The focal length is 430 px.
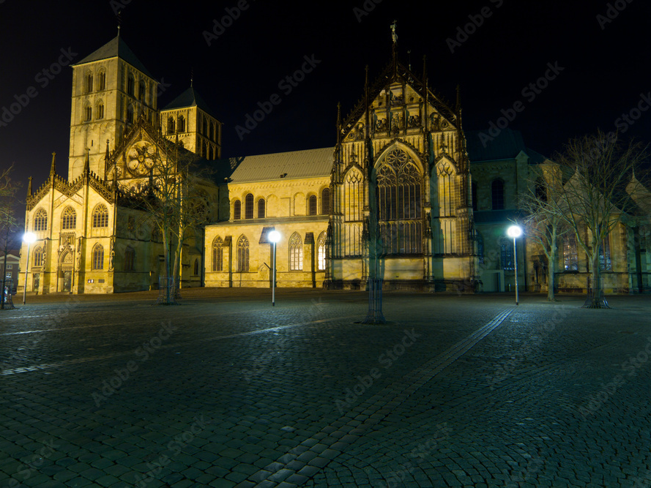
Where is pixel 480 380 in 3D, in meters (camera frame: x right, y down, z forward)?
(2.48, 2.20, 6.88)

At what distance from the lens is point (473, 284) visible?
122 feet

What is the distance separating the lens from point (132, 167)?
2018 inches

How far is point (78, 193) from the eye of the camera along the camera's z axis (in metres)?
44.3

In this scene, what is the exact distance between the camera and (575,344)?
10.5 metres

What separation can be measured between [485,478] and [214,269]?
167 ft

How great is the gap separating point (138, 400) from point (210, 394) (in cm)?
95

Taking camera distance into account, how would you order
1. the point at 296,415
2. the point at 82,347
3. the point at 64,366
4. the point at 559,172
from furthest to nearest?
the point at 559,172 → the point at 82,347 → the point at 64,366 → the point at 296,415

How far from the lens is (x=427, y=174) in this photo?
3972 centimetres

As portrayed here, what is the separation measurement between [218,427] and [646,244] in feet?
154

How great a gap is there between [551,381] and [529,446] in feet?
10.1

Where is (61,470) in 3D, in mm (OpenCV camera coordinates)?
(-2310, 1983, 3697)

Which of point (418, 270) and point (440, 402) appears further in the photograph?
point (418, 270)

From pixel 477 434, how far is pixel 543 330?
9844mm

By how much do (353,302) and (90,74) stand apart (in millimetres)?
58615

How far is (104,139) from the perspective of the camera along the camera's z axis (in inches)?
2357

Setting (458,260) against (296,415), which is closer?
(296,415)

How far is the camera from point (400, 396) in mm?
6034

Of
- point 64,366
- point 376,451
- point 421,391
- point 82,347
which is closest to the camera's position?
point 376,451

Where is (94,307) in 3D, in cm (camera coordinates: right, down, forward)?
(-1265, 349, 2323)

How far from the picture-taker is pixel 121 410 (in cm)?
528

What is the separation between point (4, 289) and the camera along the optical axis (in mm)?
22406

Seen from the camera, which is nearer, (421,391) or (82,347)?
(421,391)
